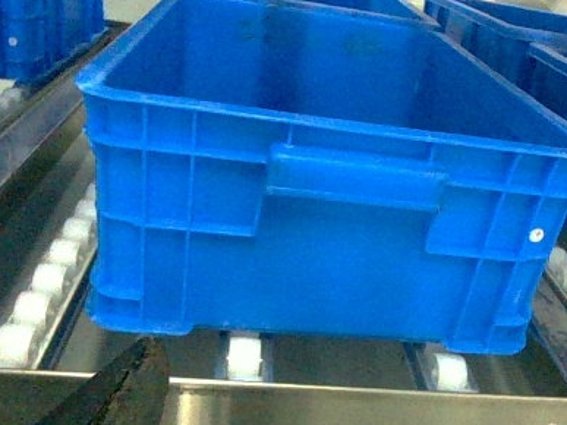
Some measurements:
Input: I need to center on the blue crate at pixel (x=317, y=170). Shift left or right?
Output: left
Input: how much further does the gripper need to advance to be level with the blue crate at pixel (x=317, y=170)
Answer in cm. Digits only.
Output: 22.2
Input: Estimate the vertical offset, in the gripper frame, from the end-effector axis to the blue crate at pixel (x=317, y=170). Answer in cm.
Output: down 7.2
